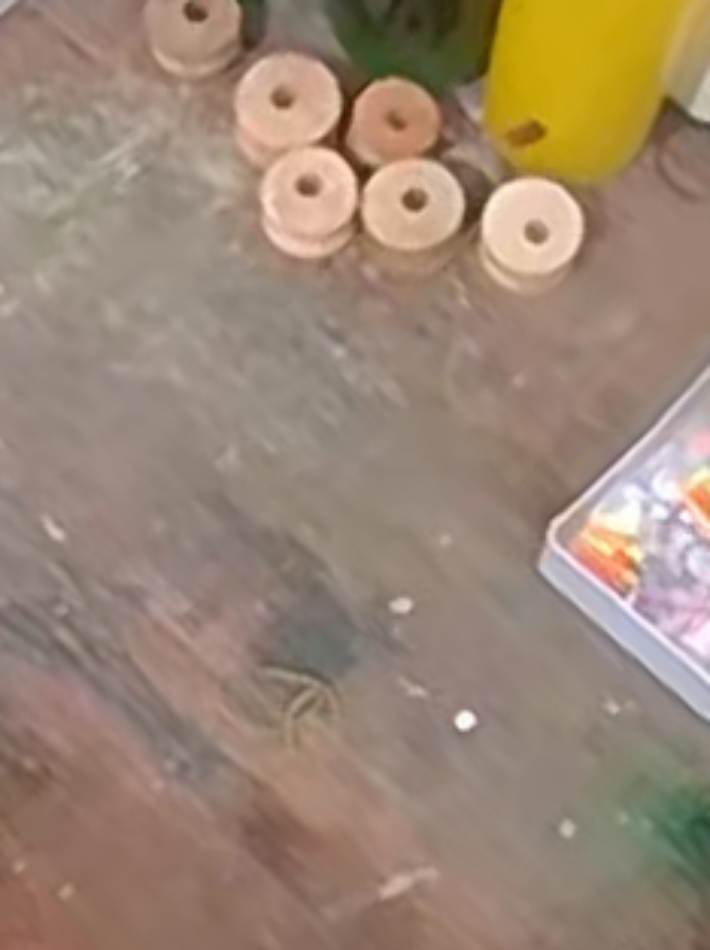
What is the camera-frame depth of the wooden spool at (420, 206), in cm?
68.5
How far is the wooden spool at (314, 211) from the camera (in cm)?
68.4
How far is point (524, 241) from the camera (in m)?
0.673
